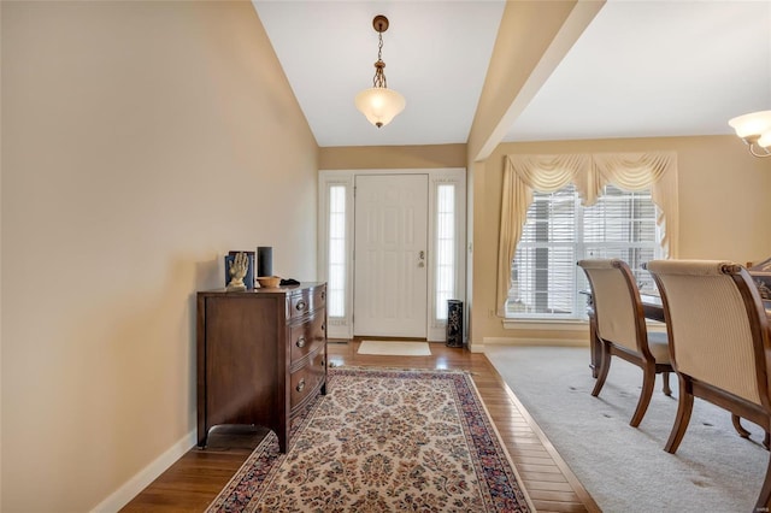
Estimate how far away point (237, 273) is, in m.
1.824
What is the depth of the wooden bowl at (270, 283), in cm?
194.0
